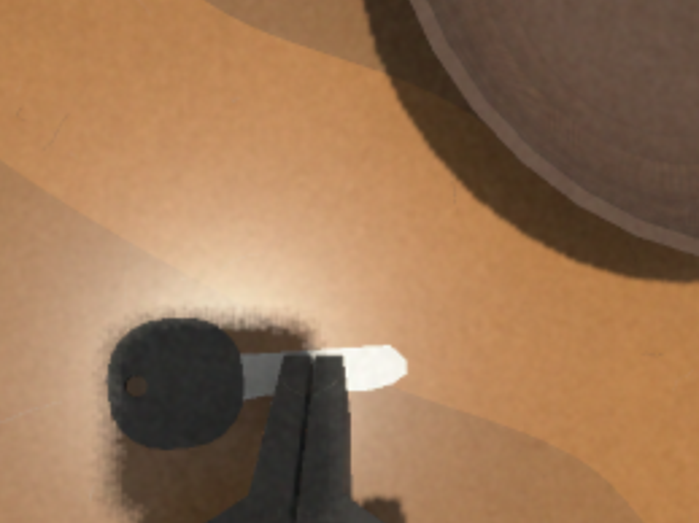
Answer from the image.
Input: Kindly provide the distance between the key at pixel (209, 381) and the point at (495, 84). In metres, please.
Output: 0.079 metres
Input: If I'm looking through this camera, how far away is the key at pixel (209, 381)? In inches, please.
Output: 5.9 inches
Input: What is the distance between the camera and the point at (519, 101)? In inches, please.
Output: 6.2 inches
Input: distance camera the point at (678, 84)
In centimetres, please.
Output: 17.4 centimetres
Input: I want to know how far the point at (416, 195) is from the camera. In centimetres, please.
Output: 16.5 centimetres
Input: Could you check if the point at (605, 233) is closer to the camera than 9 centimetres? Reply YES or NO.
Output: NO
